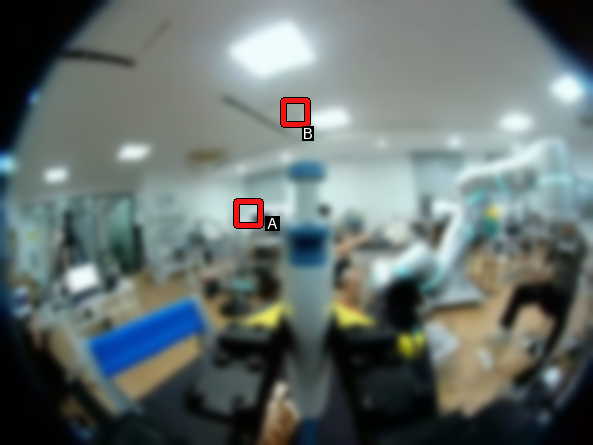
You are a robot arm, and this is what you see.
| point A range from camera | 361 centimeters |
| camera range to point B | 254 centimeters |
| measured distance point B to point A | 201 centimeters |
